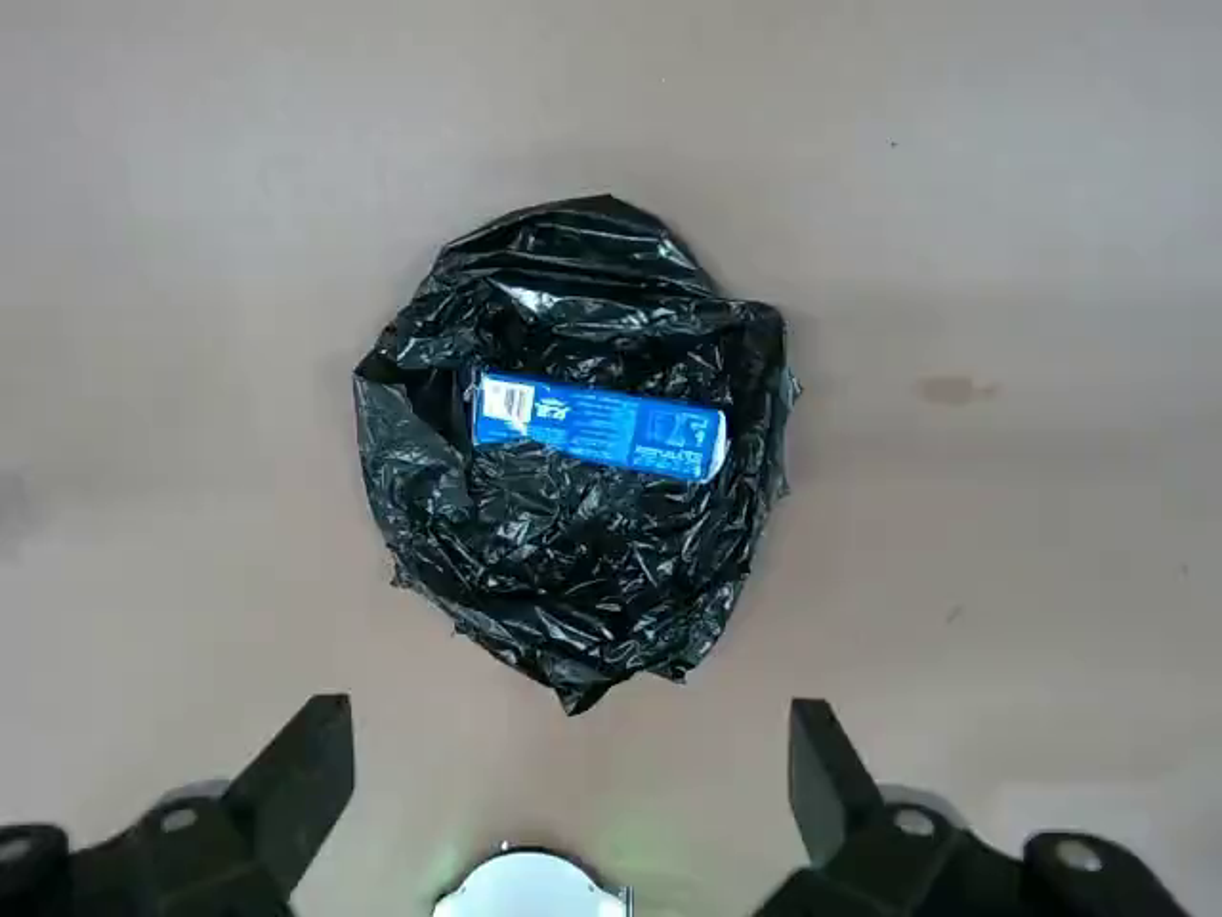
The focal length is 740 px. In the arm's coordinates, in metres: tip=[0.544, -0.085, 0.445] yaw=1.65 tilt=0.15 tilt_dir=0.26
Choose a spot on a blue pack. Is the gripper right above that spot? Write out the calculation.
Blue pack: at (598, 423)
Going straight down, the gripper lands at: (596, 393)
Error right in the image: about 0.001 m
Error up in the image: about -0.021 m
Image right, in the arm's axes = (cos(yaw), sin(yaw)) = (cos(1.65), sin(1.65)) = (-0.079, 0.997)
Image up, in the arm's axes = (-sin(yaw), cos(yaw)) = (-0.997, -0.079)
Move = error right * image right + error up * image up = 0.001 * (-0.079, 0.997) + (-0.021) * (-0.997, -0.079) = (0.021, 0.003) m
Goal = tip + move = (0.544, -0.085) + (0.021, 0.003) = (0.565, -0.082) m
Distance to move = sqrt(0.021^2 + 0.003^2) = 0.021 m
Lined up (within 0.02 m)? 0.021 >= 0.02, so no
